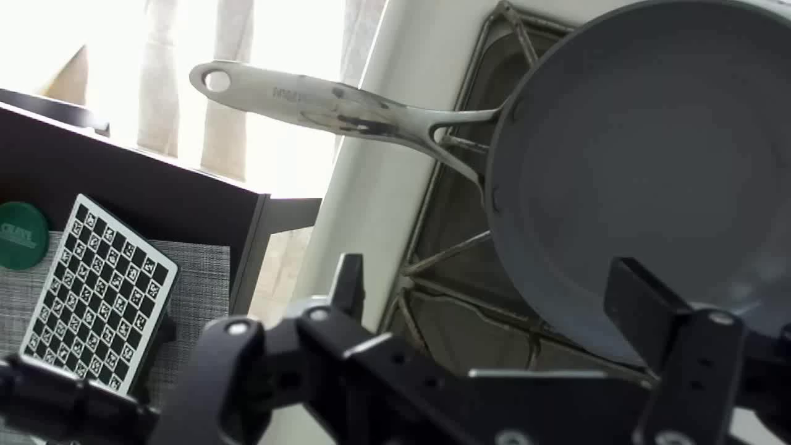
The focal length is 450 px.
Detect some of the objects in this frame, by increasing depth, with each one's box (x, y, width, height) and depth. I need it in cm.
gray frying pan: [190, 0, 601, 363], 28.4 cm
white gas stove: [267, 0, 524, 444], 33.2 cm
black white calibration board: [20, 195, 158, 199], 55.8 cm
gray woven placemat: [0, 232, 230, 213], 58.8 cm
black table: [0, 103, 321, 211], 61.5 cm
green round lid: [0, 202, 49, 68], 61.7 cm

